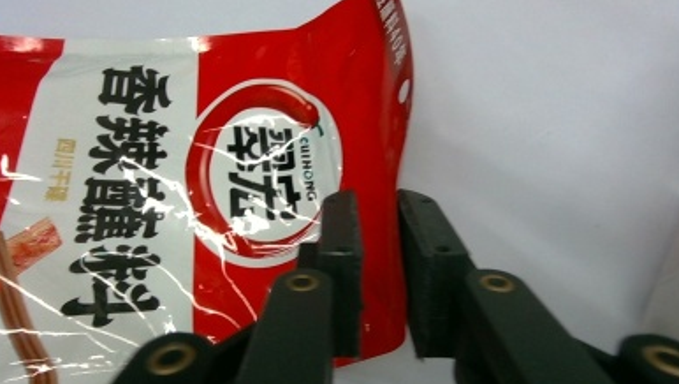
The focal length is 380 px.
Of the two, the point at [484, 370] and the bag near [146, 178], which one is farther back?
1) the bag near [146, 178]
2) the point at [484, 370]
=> 1
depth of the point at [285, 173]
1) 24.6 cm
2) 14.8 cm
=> 2
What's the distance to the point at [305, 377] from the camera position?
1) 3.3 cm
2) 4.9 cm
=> 2
